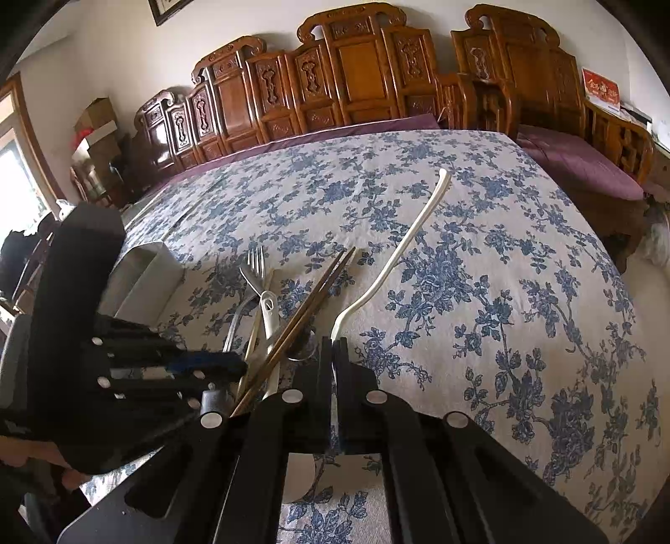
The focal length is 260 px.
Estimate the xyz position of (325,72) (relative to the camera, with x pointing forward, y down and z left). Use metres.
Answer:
(0.918, -0.990, 0.035)

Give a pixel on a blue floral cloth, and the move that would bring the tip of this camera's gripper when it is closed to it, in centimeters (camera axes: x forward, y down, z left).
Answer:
(481, 293), offset (6.4, -2.8, -12.4)

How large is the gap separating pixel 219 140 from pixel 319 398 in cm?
160.3

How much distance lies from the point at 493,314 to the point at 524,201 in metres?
0.198

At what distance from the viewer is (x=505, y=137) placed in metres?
0.418

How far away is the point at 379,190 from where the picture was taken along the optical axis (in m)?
0.337

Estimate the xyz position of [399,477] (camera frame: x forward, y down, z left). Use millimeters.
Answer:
(46, 46, -15)

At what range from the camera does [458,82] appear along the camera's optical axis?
1.503ft

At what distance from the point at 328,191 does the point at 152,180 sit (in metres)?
1.911

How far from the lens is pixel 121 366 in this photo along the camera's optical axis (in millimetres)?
116

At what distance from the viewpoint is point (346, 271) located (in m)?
0.247

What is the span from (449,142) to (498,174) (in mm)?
164

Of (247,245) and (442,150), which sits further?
(442,150)

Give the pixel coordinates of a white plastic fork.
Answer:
(401, 247)

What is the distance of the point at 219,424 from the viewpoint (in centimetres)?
6.4

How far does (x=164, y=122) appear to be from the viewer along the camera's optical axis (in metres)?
1.228

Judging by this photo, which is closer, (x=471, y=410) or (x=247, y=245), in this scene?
(x=471, y=410)

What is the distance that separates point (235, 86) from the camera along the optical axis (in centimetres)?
103.2

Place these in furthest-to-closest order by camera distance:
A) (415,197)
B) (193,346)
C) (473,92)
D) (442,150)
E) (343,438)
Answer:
(473,92) > (442,150) > (415,197) > (193,346) > (343,438)
